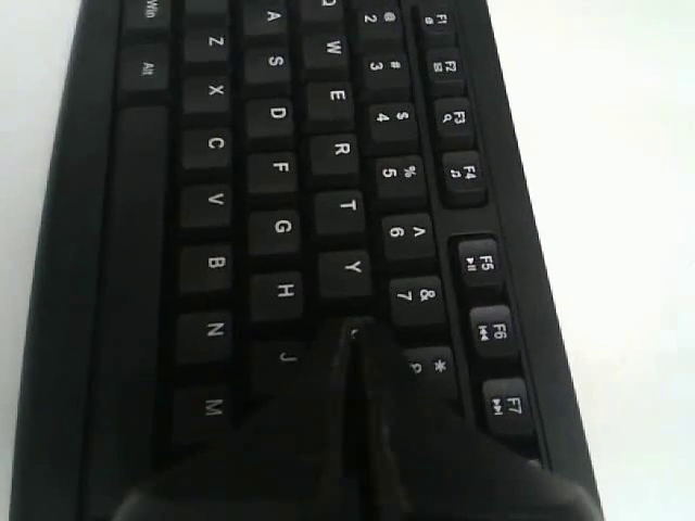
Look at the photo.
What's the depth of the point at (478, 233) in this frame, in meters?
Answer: 0.155
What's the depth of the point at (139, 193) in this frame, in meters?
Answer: 0.156
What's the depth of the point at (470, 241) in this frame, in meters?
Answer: 0.150
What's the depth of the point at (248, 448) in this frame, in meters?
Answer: 0.066
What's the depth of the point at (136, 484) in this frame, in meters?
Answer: 0.128
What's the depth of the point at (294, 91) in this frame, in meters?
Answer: 0.170
